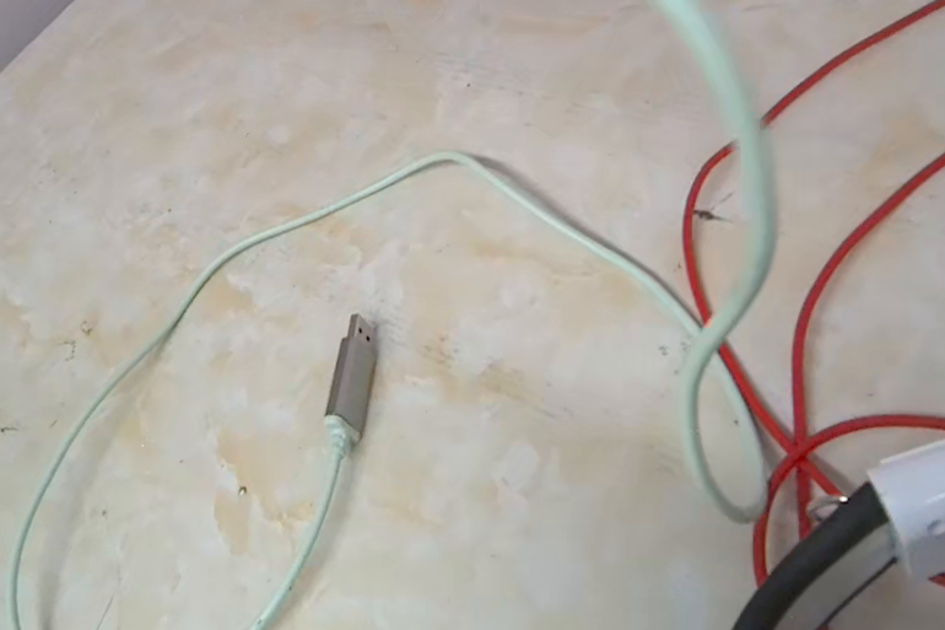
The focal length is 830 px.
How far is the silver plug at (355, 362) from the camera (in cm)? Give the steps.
Real size ≈ 4.3 cm
Edges: (344, 424), (363, 318)
Apparent size = √((363 − 344)² + (424 − 318)²) = 108 px
Distance from the camera = focal length × real size / apparent size = 830 × 4.3 / 108 = 33.0 cm
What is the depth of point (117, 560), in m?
0.332
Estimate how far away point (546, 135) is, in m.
0.378
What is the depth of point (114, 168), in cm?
50.2
